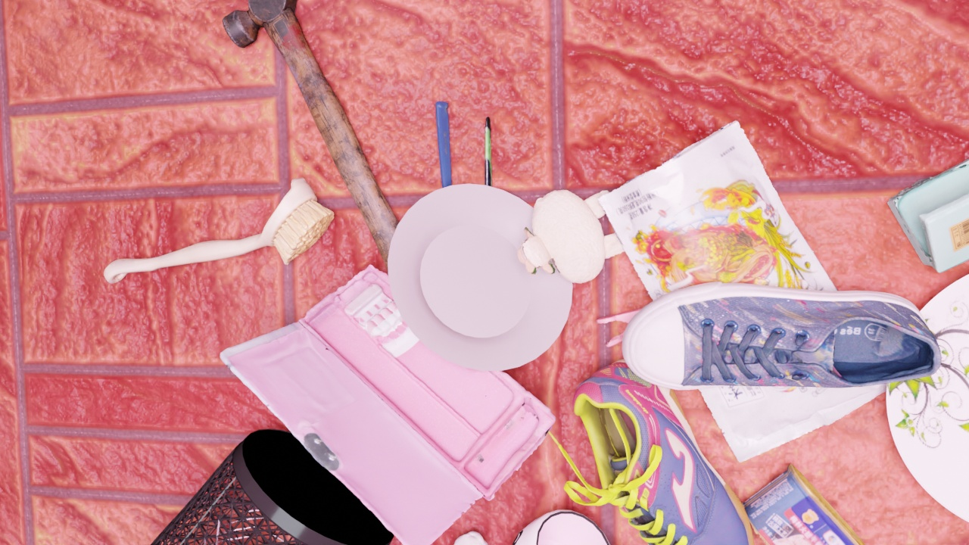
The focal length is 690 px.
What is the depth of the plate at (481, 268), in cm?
62.0
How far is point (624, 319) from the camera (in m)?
0.622
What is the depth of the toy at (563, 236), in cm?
62.2
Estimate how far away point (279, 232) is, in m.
0.674
